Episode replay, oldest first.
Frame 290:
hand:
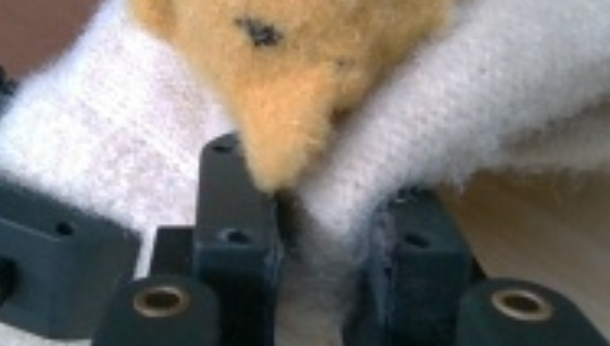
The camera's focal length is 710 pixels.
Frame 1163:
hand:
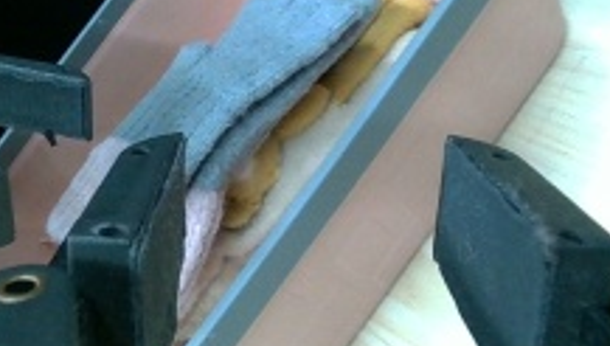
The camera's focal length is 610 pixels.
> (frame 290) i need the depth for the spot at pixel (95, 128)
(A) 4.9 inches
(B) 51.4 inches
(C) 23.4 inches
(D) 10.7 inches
A
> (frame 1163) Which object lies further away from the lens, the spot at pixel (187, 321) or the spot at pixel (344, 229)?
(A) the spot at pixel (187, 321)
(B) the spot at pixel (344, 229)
A
